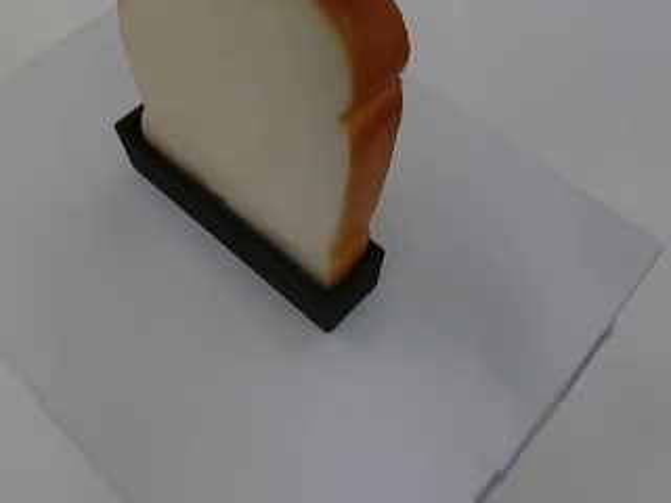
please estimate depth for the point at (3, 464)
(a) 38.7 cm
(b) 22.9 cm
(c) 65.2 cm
b

